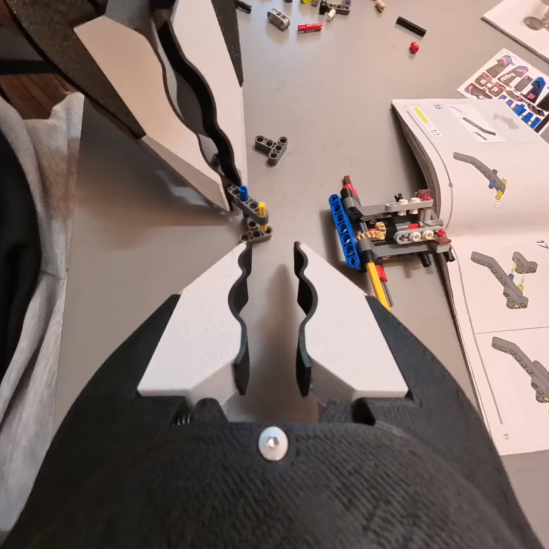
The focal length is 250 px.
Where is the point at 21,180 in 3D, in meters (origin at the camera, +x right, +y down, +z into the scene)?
(-0.212, -0.079, 0.209)

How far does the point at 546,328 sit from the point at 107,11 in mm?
303

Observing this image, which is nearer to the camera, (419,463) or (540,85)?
(419,463)

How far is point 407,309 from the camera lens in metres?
0.171

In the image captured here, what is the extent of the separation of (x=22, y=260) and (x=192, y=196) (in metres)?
0.140

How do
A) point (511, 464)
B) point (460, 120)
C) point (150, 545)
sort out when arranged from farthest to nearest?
point (460, 120) → point (511, 464) → point (150, 545)

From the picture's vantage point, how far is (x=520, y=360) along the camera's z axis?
0.539 ft

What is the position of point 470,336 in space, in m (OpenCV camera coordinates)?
(0.127, 0.040, 0.166)

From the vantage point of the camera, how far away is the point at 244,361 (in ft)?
0.246

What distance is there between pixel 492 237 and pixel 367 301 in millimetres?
161

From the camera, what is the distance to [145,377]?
0.066 m

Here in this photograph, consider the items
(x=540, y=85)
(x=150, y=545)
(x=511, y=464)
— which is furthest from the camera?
(x=540, y=85)

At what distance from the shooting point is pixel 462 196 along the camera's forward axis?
174 mm

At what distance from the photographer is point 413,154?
205 mm

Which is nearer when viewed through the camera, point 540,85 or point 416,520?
point 416,520

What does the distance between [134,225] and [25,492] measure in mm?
204

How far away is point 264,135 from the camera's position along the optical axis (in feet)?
0.663

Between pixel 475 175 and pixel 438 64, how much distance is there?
14.2cm

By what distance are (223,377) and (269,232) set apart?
0.121 metres

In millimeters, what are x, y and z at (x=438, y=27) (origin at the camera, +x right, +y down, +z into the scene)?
(165, -249, 249)

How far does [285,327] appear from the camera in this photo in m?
0.163

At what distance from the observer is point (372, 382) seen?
0.215 ft

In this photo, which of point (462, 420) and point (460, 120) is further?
point (460, 120)
